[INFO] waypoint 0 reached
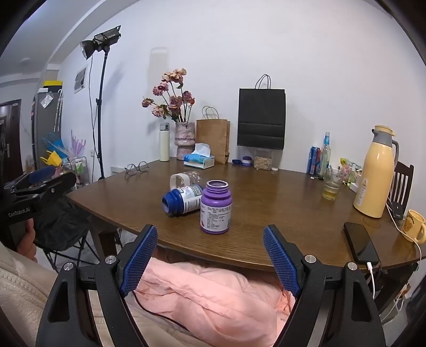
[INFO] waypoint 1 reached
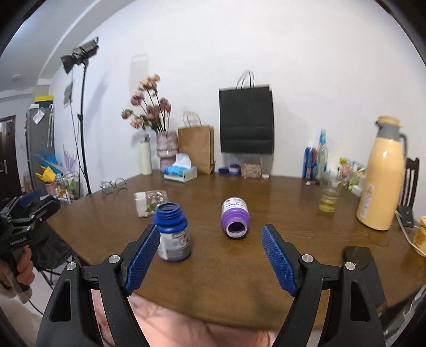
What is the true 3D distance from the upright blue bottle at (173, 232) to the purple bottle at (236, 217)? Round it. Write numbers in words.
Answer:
Thirteen centimetres
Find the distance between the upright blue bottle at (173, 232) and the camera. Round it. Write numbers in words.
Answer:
Twenty-five centimetres
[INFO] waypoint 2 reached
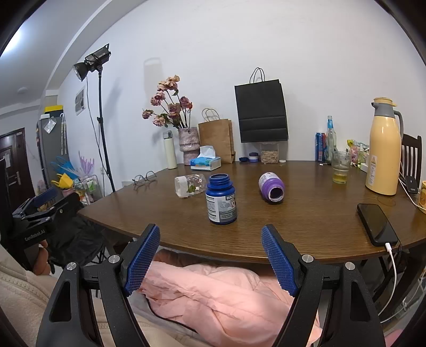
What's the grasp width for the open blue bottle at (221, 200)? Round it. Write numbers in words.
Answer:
Six centimetres
